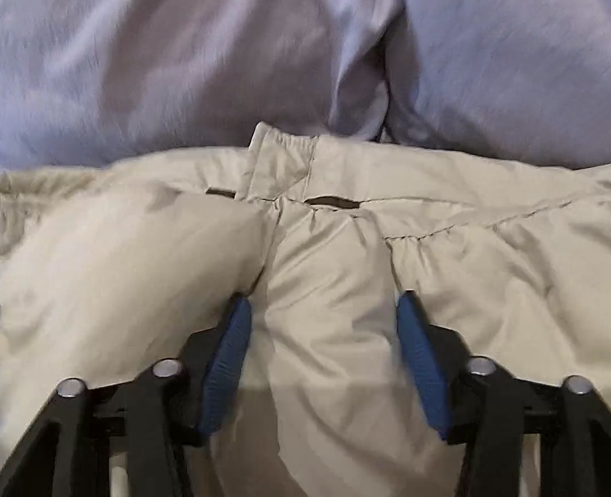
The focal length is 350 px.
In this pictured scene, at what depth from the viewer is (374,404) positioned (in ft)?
0.311

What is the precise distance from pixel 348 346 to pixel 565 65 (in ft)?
0.563

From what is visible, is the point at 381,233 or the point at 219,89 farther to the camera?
the point at 219,89

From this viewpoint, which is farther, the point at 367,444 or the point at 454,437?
the point at 367,444

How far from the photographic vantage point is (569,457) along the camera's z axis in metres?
0.045

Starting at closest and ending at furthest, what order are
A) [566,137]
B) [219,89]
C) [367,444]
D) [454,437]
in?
[454,437] → [367,444] → [566,137] → [219,89]

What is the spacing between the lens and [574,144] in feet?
0.489

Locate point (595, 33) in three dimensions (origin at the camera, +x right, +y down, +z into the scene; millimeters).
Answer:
(146, -104, 101)

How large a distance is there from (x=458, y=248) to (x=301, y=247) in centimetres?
6.0

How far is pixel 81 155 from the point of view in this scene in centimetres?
26.2

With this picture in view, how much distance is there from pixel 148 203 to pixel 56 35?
222 millimetres

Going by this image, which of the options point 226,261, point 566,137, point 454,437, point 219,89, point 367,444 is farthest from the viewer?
point 219,89

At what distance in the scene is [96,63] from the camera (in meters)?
0.192

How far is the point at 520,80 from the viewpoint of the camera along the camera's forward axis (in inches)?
5.63

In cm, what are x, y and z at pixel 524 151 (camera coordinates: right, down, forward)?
(13.4, -5.7, 17.4)

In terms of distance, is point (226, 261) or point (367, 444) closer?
point (367, 444)

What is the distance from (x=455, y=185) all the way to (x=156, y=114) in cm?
20.2

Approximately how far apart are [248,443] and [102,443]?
1.73 inches

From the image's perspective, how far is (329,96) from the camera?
22.1 centimetres

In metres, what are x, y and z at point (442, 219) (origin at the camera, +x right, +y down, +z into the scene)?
(0.056, -0.011, 0.133)

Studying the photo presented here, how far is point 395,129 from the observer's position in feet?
0.763

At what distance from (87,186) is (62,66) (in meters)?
0.124

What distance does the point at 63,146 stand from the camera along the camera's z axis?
255 millimetres
